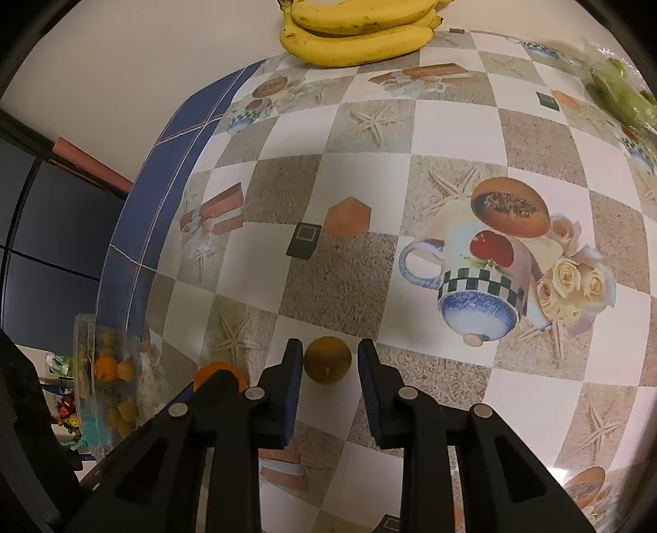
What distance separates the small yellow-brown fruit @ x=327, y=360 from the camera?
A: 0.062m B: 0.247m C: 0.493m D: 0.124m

D

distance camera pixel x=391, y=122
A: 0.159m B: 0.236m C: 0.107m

A

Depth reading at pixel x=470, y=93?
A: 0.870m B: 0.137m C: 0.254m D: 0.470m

B

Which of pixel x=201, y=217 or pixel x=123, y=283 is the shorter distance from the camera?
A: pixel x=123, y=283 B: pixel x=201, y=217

B

